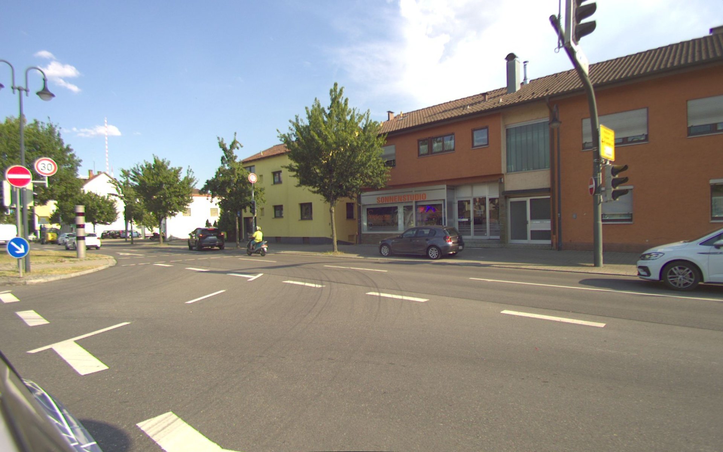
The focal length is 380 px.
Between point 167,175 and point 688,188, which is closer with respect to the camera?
point 688,188

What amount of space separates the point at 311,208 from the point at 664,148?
20.4m

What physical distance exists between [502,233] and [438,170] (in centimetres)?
480

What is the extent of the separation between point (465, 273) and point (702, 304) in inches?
239

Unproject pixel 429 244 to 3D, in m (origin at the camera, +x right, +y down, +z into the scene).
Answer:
(3.15, 0.83, 16.20)

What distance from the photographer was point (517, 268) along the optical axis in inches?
526

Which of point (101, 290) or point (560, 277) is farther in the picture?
point (560, 277)

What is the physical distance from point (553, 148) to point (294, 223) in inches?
740

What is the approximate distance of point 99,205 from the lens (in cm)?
4907

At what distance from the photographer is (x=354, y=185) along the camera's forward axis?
19.5 metres

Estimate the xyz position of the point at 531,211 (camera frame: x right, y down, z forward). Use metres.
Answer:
(8.53, -0.62, 18.22)

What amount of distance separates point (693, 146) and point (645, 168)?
1555 millimetres

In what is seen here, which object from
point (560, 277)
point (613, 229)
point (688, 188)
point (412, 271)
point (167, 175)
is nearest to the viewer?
point (560, 277)

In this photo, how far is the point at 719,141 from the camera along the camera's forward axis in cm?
1352

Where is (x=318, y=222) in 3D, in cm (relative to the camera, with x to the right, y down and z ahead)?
(-276, -14, 2772)

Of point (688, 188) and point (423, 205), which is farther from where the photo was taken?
point (423, 205)

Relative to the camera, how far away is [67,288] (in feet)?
33.3

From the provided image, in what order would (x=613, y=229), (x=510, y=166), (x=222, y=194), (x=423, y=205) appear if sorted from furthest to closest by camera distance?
(x=222, y=194), (x=423, y=205), (x=510, y=166), (x=613, y=229)

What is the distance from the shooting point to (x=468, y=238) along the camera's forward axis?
68.9ft

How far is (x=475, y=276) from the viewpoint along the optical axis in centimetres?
1150

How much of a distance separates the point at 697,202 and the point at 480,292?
448 inches

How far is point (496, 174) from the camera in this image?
61.4 feet

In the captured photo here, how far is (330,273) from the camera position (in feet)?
42.2
